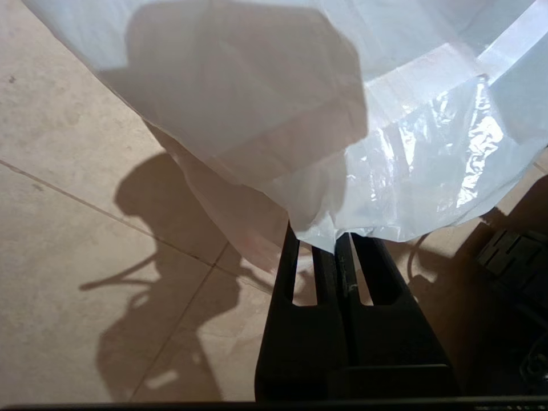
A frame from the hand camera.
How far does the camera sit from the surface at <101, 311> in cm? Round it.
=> 42 cm or so.
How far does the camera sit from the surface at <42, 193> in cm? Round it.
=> The camera is 38 cm from the surface at <42, 193>.
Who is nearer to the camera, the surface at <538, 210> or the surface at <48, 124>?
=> The surface at <48, 124>, I think.
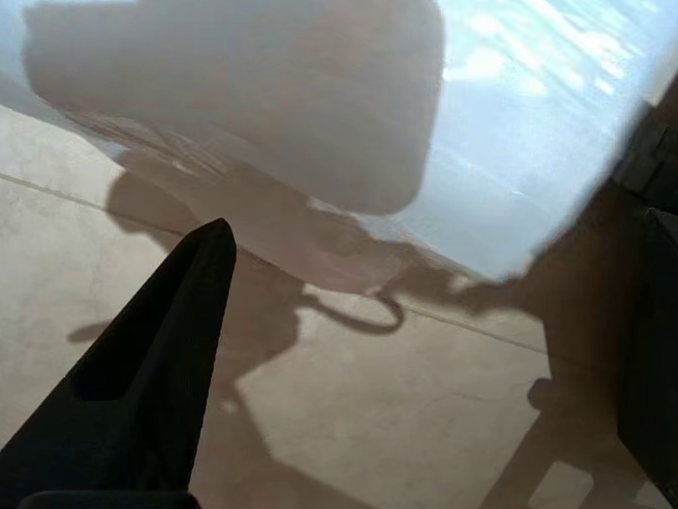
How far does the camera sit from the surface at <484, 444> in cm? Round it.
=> 53 cm or so.
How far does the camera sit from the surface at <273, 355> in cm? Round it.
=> The camera is 46 cm from the surface at <273, 355>.
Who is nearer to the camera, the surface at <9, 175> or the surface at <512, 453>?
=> The surface at <9, 175>, I think.
